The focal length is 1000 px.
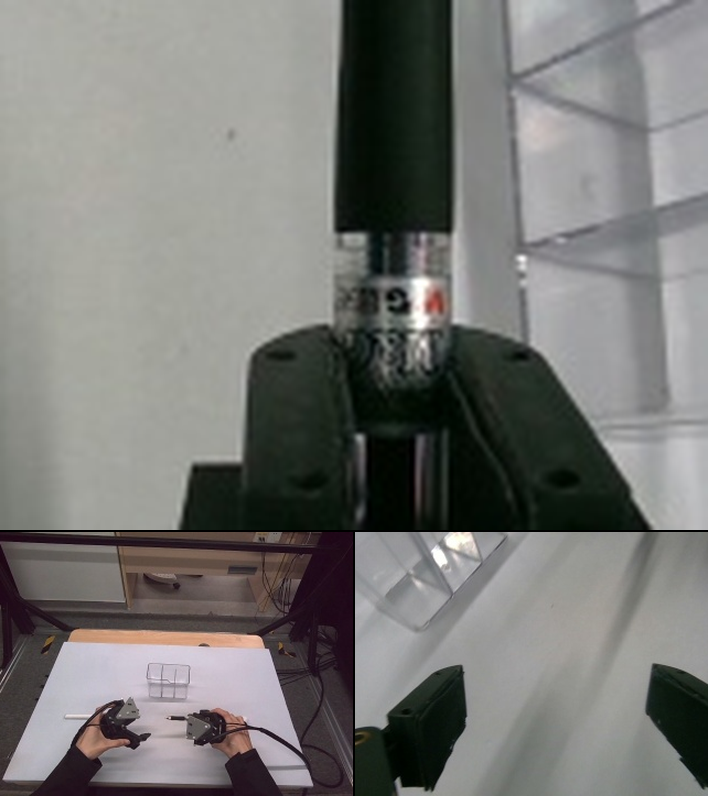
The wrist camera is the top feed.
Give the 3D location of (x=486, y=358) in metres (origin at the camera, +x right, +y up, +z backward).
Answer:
(0.013, -0.009, -0.099)

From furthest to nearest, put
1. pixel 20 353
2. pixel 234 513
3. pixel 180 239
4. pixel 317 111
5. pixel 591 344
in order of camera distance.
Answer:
pixel 591 344 → pixel 317 111 → pixel 180 239 → pixel 20 353 → pixel 234 513

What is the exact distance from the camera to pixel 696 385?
194 millimetres

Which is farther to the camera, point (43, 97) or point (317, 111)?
point (317, 111)

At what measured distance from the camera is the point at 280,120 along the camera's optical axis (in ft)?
0.647

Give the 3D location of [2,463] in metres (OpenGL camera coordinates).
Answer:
(-0.054, -0.030, -0.147)

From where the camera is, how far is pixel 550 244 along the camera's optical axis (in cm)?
22.7

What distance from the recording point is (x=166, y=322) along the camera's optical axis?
0.560 feet

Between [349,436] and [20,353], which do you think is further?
[20,353]

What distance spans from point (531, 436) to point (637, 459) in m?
0.180

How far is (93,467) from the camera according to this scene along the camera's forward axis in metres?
0.156

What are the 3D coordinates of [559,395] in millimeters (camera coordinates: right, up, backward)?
(19, -12, -92)

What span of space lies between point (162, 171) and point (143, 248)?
1.5 centimetres

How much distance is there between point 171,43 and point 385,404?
0.358 ft

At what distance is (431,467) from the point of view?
9.7 centimetres

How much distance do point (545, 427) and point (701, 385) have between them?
0.393 ft

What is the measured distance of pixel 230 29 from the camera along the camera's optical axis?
7.64 inches

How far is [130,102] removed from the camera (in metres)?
0.176

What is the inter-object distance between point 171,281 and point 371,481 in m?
0.086

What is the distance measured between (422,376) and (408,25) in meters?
0.035

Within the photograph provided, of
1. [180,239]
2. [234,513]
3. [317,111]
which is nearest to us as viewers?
[234,513]

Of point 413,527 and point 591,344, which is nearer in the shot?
point 413,527

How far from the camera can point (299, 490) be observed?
0.075 metres
